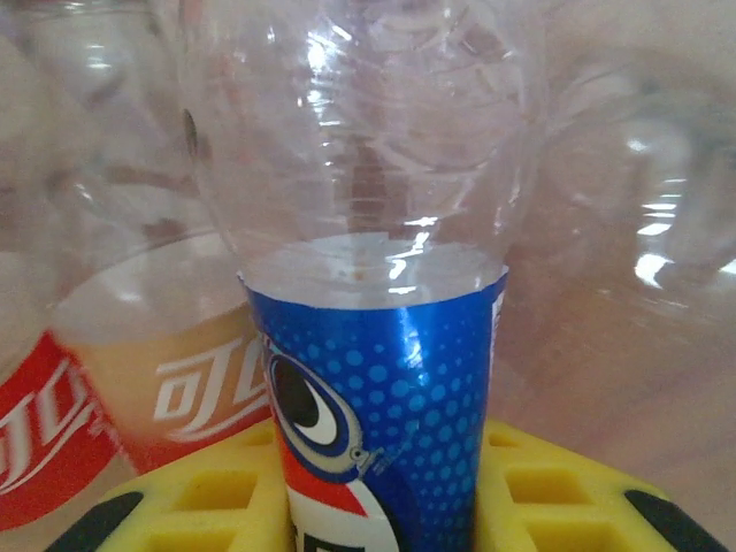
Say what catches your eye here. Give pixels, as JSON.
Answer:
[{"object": "clear blue-labelled plastic bottle", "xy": [380, 392]}]

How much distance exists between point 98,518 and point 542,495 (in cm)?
6.3

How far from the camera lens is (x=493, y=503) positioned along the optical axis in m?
0.062

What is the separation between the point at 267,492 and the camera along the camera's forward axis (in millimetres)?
65

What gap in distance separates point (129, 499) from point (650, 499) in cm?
7.1

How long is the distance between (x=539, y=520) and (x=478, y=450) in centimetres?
1.3

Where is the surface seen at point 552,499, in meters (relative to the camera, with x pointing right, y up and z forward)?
(0.028, -0.035, 0.070)

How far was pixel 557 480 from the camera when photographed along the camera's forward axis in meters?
0.070

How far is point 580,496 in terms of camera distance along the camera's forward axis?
0.219ft

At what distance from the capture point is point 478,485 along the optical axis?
66 mm

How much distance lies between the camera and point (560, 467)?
0.070 meters

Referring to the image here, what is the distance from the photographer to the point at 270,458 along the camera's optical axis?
73 mm

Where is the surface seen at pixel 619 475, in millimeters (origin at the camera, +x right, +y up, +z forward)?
(36, -30, 66)

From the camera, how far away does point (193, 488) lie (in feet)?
0.227
